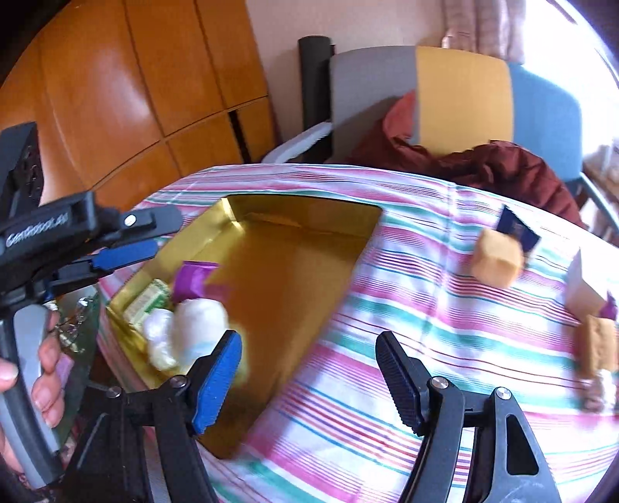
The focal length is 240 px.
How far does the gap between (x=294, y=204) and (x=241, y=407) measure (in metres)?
0.26

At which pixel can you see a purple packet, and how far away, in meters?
(192, 279), 0.258 meters

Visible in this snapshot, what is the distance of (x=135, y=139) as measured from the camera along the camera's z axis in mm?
614

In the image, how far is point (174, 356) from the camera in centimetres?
20.3

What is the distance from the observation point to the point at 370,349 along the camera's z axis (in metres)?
0.19

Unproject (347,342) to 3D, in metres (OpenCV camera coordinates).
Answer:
(0.035, 0.064, 0.202)

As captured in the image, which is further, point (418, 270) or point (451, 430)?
point (418, 270)

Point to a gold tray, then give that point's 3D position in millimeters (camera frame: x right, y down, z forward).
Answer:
(294, 217), at (-19, -76, 336)

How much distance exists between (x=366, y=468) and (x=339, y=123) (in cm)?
108.7

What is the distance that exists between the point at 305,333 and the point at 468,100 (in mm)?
948

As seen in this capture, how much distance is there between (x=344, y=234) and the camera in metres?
0.30

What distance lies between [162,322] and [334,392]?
18.7 cm

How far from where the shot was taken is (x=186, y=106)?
747 mm

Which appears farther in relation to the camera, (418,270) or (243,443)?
(418,270)

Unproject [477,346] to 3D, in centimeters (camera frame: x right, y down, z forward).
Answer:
(15.4, 6.9, 16.8)

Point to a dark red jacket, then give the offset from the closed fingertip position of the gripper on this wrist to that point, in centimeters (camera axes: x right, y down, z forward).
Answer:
(484,163), offset (43.5, -30.2, 29.3)

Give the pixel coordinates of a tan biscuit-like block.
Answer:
[598, 344]

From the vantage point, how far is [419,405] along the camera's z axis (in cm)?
6.4

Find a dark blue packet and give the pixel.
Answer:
(517, 228)

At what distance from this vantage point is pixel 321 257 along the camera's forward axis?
0.29 m

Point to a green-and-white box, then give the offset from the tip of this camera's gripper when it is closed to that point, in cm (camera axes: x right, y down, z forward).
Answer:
(149,300), offset (-20.1, 0.2, 12.1)

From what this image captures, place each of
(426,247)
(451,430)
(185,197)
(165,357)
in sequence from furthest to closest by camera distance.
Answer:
(185,197) → (426,247) → (165,357) → (451,430)

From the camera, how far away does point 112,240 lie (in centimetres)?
8.9
